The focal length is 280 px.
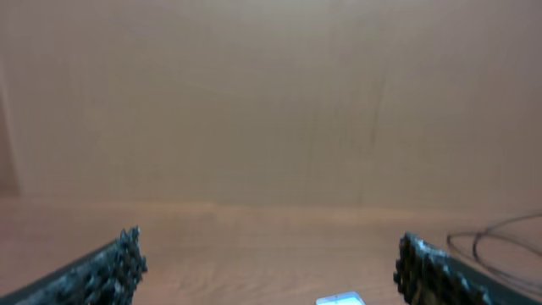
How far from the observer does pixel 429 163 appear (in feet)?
2.258

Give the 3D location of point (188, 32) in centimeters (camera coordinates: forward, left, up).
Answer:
(56.4, 17.1, 24.8)

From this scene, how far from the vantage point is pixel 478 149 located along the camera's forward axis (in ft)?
2.250

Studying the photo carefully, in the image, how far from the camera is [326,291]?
43.8 cm

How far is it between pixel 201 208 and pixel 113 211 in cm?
18.9

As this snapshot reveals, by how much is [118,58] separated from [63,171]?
29.3 cm

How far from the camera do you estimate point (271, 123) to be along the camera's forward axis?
0.630 metres

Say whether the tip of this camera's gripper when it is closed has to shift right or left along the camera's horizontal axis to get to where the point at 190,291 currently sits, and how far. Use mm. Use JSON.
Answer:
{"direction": "left", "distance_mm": 122}

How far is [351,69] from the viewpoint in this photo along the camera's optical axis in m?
0.609

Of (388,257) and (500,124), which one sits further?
(500,124)

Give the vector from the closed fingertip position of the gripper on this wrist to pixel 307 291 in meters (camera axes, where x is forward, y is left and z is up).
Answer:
(0.340, -0.058, -0.186)

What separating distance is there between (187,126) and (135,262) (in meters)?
0.552

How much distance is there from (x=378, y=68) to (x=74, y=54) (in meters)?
0.646

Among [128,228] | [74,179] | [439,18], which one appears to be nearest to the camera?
[128,228]

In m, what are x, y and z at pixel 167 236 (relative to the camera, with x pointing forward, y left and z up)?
(0.533, 0.203, -0.163)

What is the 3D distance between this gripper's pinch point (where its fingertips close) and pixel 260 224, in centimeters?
51.8

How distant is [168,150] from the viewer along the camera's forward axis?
631mm

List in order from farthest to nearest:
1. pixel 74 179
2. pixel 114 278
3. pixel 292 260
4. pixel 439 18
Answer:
1. pixel 74 179
2. pixel 439 18
3. pixel 292 260
4. pixel 114 278

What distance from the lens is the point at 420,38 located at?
1.969 ft

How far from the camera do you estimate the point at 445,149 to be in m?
0.680

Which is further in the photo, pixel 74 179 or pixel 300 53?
pixel 74 179

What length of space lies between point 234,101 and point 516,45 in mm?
652

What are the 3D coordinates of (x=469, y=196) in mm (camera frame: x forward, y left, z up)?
(723, -525, -116)

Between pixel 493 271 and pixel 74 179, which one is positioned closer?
pixel 493 271

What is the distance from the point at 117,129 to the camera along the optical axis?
608mm

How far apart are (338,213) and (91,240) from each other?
0.520 m

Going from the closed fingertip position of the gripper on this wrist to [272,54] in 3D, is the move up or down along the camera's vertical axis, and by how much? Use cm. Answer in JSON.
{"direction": "up", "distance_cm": 24.4}
